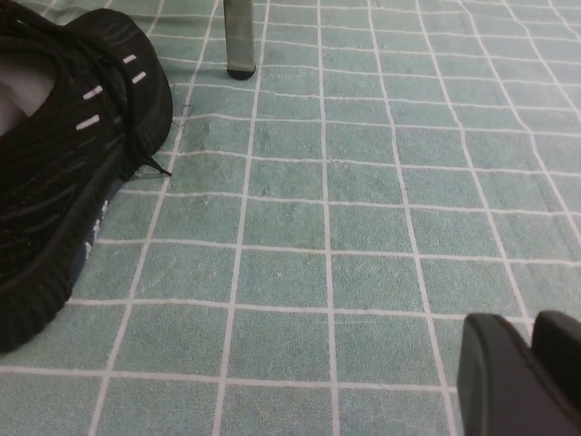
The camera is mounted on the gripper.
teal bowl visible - No.
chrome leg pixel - (239, 37)
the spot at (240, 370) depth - 24.6 cm.
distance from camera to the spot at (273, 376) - 24.4 cm.
